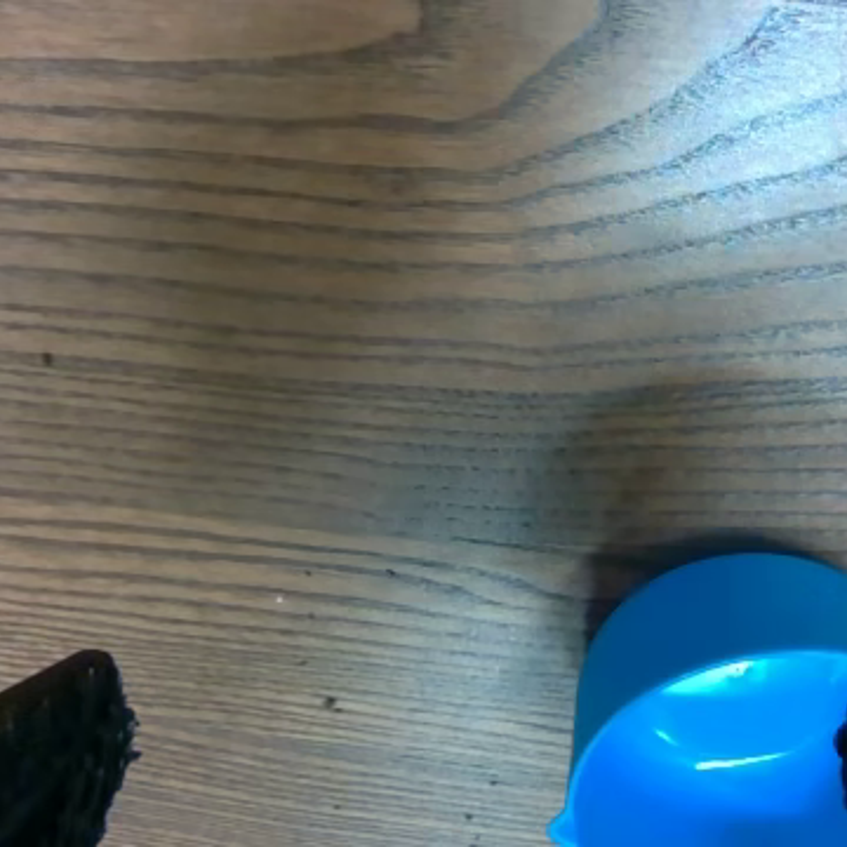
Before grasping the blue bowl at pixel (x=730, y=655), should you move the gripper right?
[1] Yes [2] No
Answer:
1
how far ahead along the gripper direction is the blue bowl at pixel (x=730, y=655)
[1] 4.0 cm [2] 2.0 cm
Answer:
1
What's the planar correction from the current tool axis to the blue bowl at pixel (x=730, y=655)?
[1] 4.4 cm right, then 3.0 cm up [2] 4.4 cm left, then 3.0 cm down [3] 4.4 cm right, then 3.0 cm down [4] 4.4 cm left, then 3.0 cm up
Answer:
3
